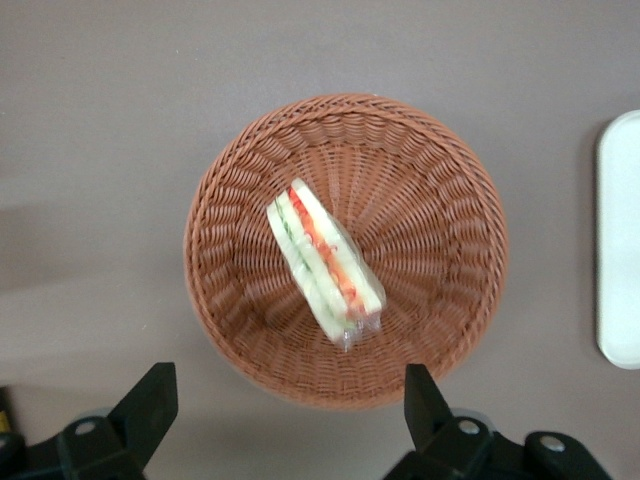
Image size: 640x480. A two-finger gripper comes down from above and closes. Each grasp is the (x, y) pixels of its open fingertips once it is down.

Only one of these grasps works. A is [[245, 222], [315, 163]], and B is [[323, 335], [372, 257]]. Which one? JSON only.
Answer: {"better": "B", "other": "slips"}

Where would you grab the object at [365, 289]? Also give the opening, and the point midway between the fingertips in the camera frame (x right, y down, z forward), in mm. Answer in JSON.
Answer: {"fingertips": [[295, 315], [378, 255]], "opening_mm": 82, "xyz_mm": [11, 32, 306]}

